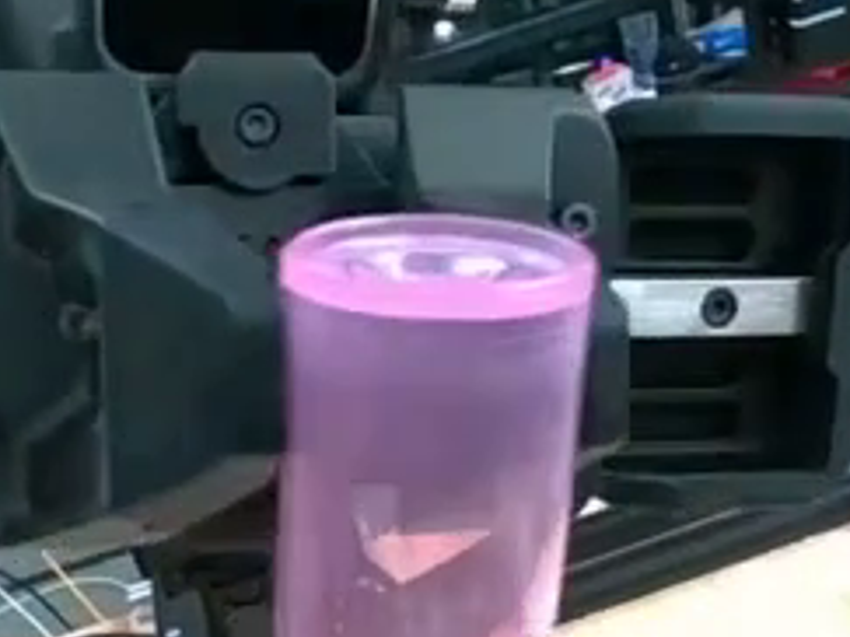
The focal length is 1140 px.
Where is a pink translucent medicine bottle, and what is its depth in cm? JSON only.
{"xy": [435, 299], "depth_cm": 8.1}
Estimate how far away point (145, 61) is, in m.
0.160
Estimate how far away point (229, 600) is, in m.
0.610
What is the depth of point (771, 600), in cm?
59.4
